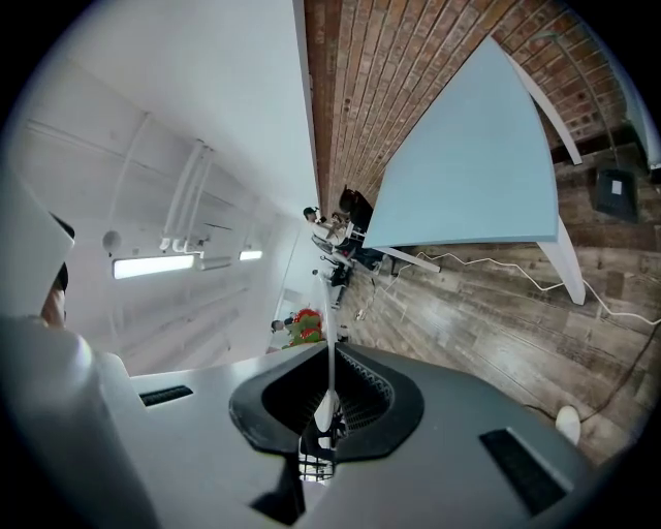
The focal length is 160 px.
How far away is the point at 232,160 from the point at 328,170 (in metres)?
1.335

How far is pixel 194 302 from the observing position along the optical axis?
2.624 meters

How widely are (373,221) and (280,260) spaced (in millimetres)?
4370

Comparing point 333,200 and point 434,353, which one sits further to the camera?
point 333,200

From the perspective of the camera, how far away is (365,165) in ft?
4.464

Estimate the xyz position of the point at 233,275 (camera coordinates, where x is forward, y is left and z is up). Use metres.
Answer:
(4.000, 2.766, -0.312)

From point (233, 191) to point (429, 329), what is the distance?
12.086ft

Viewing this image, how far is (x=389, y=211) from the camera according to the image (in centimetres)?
85.3

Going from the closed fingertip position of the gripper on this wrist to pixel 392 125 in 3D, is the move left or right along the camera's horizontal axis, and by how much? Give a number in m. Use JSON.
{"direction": "right", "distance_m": 0.407}

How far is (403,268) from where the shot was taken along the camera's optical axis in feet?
6.229

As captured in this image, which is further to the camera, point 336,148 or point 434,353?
point 336,148

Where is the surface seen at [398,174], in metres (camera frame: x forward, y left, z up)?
(0.860, -0.424, 0.572)

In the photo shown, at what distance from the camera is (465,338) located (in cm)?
77.4

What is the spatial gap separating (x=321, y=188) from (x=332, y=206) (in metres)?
0.777

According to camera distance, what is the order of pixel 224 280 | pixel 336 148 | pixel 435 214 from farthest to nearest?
pixel 224 280, pixel 336 148, pixel 435 214

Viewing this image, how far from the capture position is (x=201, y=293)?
9.249 ft

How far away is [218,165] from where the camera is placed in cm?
192.3

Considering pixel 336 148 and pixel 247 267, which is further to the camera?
pixel 247 267

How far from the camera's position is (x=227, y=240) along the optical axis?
2.574 meters

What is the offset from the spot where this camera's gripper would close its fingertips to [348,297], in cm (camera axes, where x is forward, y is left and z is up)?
(416.2, -49.3, -86.1)

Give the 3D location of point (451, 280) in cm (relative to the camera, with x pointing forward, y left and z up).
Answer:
(105.8, -96.4, -12.9)

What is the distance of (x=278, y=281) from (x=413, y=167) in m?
5.092

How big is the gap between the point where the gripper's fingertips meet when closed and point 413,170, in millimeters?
842

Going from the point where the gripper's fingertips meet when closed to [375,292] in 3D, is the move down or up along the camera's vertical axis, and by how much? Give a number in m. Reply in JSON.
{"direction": "down", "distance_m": 0.435}

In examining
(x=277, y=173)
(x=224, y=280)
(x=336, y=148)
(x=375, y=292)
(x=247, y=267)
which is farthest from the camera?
(x=247, y=267)

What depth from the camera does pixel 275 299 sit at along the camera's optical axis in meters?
5.180

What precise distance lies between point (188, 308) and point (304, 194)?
3.208m
